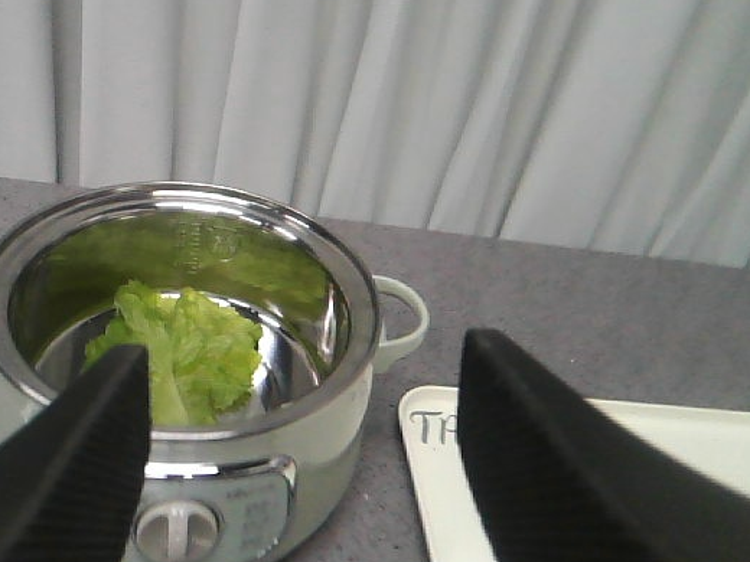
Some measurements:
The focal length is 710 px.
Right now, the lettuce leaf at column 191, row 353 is 14 in from the gripper tips.
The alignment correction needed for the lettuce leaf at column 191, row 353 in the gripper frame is 3 in left and 7 in down.
